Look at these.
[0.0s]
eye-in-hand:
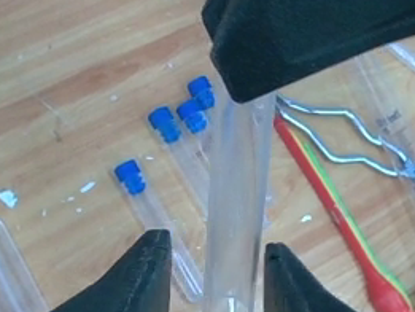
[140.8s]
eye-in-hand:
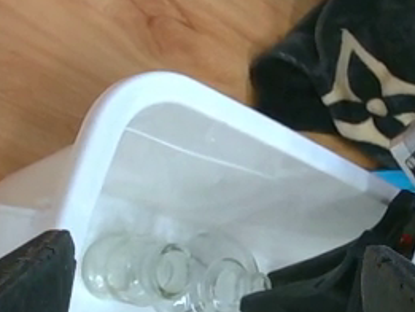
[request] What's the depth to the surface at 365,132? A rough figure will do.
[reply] Approximately 59 cm.
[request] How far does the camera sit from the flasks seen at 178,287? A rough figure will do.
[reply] 38 cm, roughly.
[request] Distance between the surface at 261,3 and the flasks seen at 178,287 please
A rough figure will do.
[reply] It comes to 30 cm.
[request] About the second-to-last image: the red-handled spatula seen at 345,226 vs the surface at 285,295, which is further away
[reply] The red-handled spatula seen at 345,226.
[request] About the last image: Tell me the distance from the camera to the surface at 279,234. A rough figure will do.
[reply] Somewhere near 47 cm.
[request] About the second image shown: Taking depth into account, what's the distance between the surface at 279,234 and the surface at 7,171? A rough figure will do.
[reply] About 20 cm apart.
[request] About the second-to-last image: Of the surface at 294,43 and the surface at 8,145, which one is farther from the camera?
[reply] The surface at 8,145, by depth.
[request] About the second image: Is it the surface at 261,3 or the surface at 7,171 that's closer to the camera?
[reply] The surface at 7,171.
